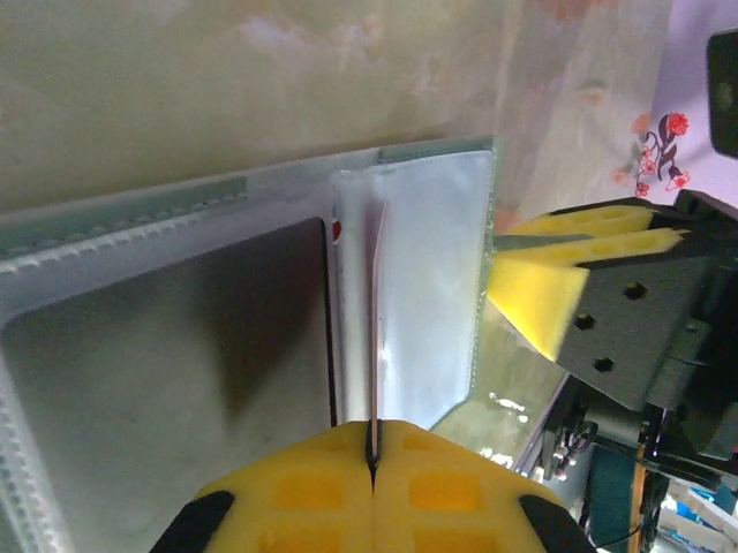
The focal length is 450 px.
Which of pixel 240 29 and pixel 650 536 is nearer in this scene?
pixel 240 29

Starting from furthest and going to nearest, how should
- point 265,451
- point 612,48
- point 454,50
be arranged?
point 612,48
point 454,50
point 265,451

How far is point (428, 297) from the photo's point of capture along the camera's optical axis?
0.138m

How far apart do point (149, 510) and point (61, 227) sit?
53mm

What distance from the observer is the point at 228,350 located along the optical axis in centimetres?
8.9

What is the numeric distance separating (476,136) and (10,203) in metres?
0.138

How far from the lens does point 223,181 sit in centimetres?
7.9

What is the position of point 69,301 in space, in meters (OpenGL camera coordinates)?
(-0.042, -0.004, -0.063)

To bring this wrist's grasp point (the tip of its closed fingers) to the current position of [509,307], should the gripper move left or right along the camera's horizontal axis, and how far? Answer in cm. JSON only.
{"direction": "right", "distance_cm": 5.0}

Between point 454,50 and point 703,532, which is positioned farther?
point 703,532

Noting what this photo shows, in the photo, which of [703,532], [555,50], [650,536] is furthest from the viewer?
[703,532]

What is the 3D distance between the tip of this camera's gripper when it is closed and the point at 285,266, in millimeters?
37

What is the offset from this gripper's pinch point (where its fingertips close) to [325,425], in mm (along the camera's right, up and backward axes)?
(-13, -10, -25)

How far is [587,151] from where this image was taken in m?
0.301

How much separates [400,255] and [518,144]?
0.103 meters

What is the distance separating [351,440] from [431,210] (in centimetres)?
7.3

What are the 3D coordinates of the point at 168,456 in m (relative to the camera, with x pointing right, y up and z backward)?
(-0.037, -0.033, -0.082)

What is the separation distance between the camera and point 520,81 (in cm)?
18.0

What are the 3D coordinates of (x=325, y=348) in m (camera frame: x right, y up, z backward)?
(-0.011, -0.018, -0.113)

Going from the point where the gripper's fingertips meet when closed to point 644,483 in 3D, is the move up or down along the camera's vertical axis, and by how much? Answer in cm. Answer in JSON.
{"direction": "down", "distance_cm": 30.1}

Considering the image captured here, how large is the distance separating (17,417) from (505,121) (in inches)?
6.84

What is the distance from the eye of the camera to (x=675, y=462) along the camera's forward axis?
402mm

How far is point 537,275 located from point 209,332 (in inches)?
4.41

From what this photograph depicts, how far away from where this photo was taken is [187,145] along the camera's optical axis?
0.238 feet

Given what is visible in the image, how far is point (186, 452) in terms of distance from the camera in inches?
3.35

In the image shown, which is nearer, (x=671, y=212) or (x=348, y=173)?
(x=348, y=173)

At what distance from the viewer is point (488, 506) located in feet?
0.197
